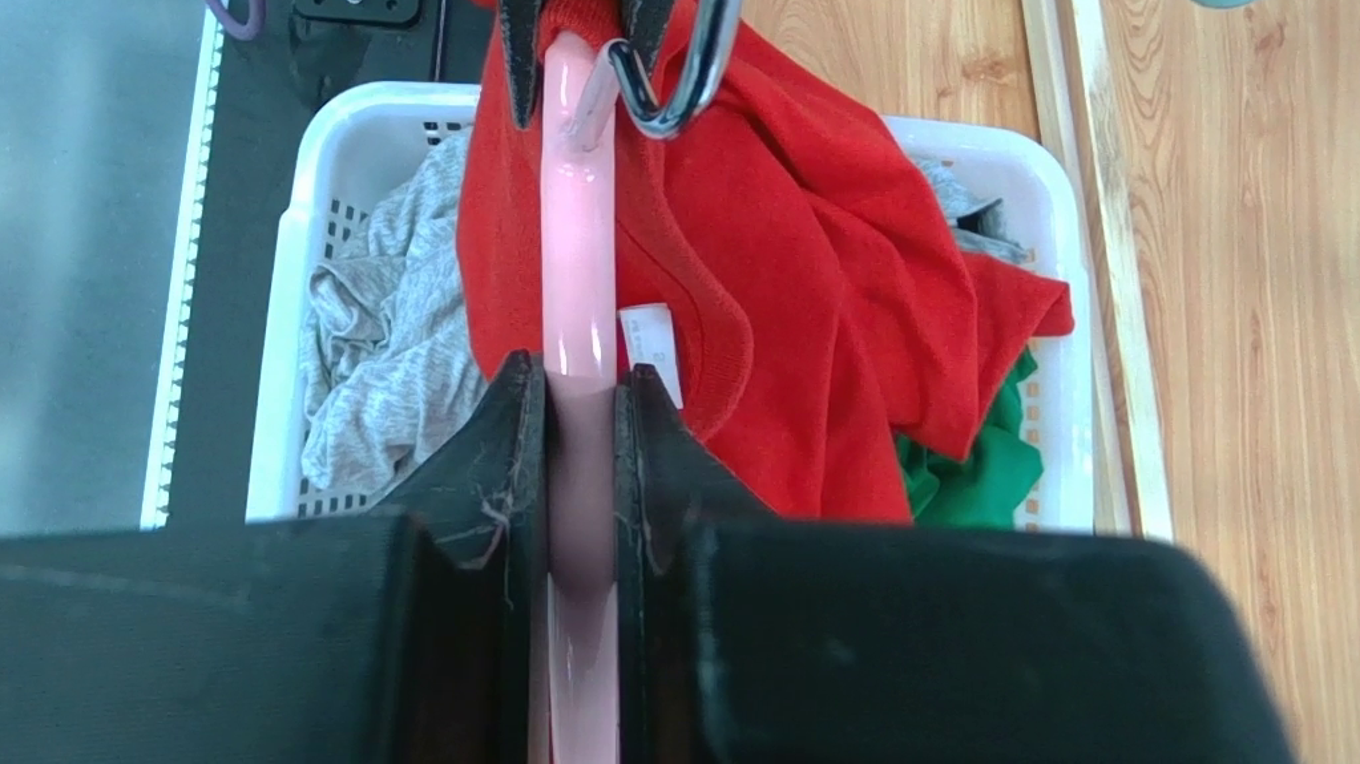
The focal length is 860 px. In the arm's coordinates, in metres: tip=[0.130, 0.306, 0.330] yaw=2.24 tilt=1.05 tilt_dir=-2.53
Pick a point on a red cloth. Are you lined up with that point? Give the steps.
Red cloth: at (854, 330)
Going straight down, the gripper lands at: (589, 381)
Error right in the picture: about 0.122 m
Error up in the picture: about 0.028 m
Picture right, in the arm's axes = (cos(yaw), sin(yaw)) = (cos(2.24), sin(2.24)) = (-0.620, 0.784)
Picture up, in the arm's axes = (-sin(yaw), cos(yaw)) = (-0.784, -0.620)
Move = error right * picture right + error up * picture up = 0.122 * (-0.620, 0.784) + 0.028 * (-0.784, -0.620) = (-0.098, 0.078) m
New position = tip + move = (0.130, 0.306) + (-0.098, 0.078) = (0.032, 0.384) m
Distance to move = sqrt((-0.098)^2 + 0.078^2) = 0.125 m
Lined up (within 0.02 m)? 0.125 >= 0.02, so no
